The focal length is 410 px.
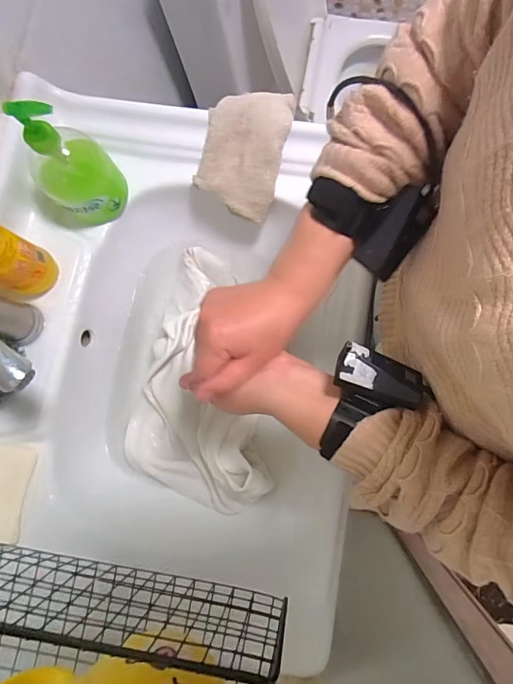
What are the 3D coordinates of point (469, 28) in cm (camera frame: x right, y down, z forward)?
(13.1, -19.0, 23.3)

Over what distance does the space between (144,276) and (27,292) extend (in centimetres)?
15.3

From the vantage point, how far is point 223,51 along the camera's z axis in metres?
0.817

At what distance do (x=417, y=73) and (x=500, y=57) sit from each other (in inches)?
3.29

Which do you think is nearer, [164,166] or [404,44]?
[404,44]

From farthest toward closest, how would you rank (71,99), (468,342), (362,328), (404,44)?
(71,99)
(362,328)
(404,44)
(468,342)

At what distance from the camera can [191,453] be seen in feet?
1.870

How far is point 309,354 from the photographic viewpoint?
0.492 m

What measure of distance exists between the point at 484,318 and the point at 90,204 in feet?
1.560

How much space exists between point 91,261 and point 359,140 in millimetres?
391

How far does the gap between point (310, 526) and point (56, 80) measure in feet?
2.824

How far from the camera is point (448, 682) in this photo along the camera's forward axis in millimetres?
423

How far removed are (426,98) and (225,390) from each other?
0.264 metres

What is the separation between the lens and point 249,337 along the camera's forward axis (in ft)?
1.110

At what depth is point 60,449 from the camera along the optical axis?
0.539 metres

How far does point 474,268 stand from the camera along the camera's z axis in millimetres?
209

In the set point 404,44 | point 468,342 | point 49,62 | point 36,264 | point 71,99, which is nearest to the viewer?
point 468,342

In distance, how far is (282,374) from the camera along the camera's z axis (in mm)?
356

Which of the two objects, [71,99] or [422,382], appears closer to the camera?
[422,382]

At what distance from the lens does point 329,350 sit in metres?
0.475

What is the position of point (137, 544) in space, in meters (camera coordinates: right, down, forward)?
(-0.128, 0.232, 0.502)

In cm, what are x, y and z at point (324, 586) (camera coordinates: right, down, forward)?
(7.7, 25.7, 43.3)

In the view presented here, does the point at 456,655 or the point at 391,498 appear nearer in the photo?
the point at 391,498
